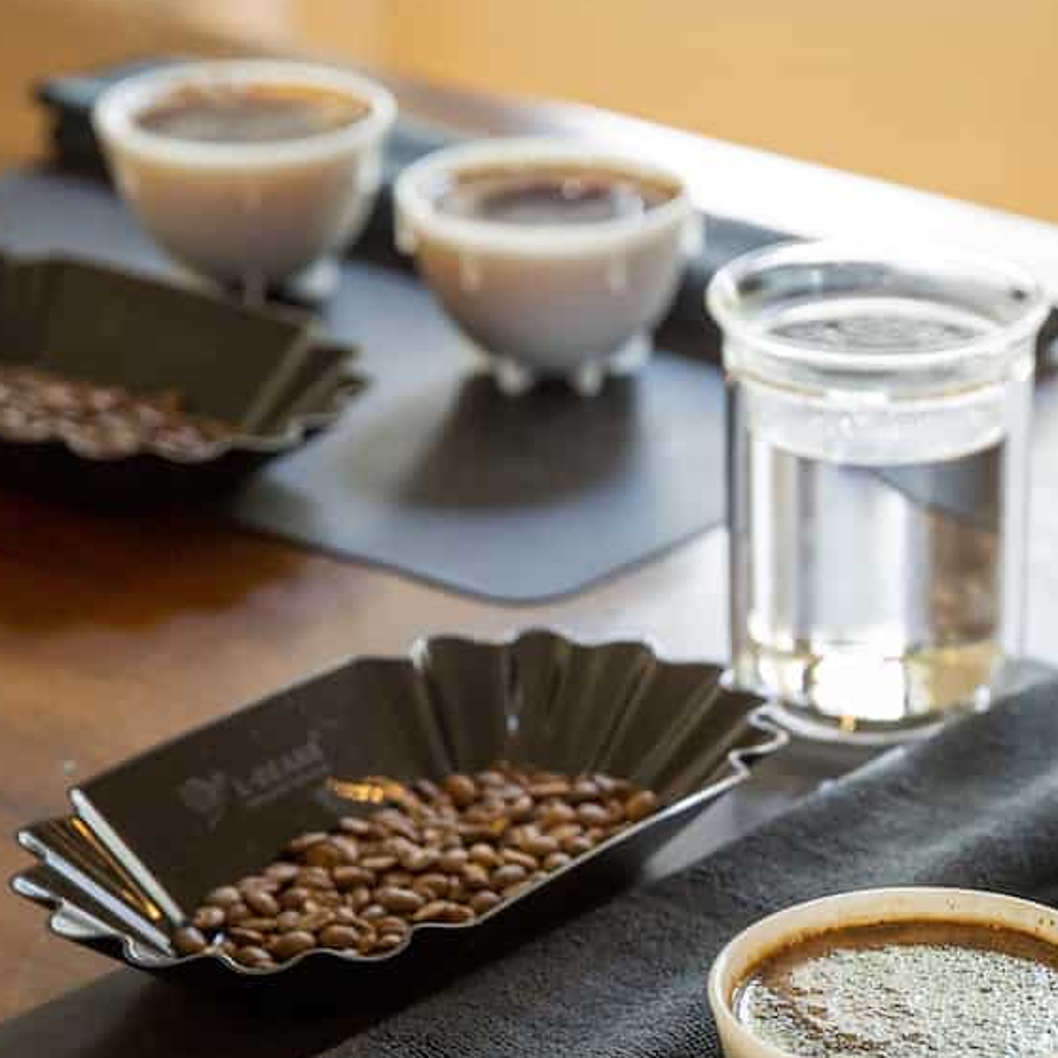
the fluted black dish at (401, 738) z distance from camera (millimeters):
1143
depth at the glass of water at (873, 480) (millimeters):
1180
distance the fluted black dish at (401, 738) to the pile of coffee beans at (412, 863) (millimeters):
64
deeper of the gray folded napkin at (617, 1005) and the point at (821, 645):
point at (821, 645)
depth order the pile of coffee beans at (412, 863) vs the point at (552, 253) - farther:
point at (552, 253)
farther target (the point at (996, 791), the point at (801, 1013)):
point at (996, 791)
